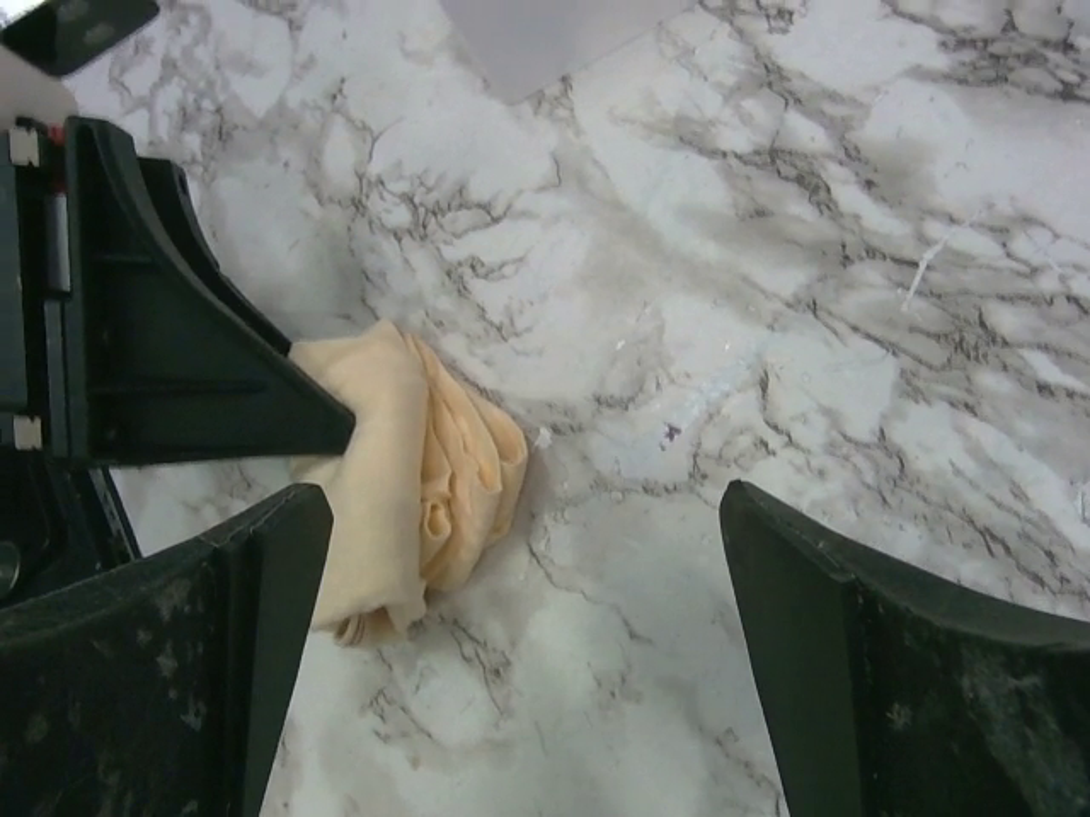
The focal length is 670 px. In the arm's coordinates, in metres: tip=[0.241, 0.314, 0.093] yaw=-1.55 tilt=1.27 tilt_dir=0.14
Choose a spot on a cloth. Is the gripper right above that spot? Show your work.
Cloth: at (421, 489)
Going straight down, the gripper lands at: (625, 556)
Error right in the picture ~ -0.063 m
Error up in the picture ~ 0.022 m
Picture right, in the arm's axes = (cos(yaw), sin(yaw)) = (cos(-1.55), sin(-1.55)) = (0.021, -1.000)
Picture up, in the arm's axes = (-sin(yaw), cos(yaw)) = (1.000, 0.021)
Move = error right * picture right + error up * picture up = -0.063 * (0.021, -1.000) + 0.022 * (1.000, 0.021) = (0.021, 0.063) m
New position = tip + move = (0.241, 0.314) + (0.021, 0.063) = (0.262, 0.377) m
Length of the move = sqrt(0.021**2 + 0.063**2) = 0.066 m
Lined up (within 0.02 m)? 0.066 >= 0.02, so no
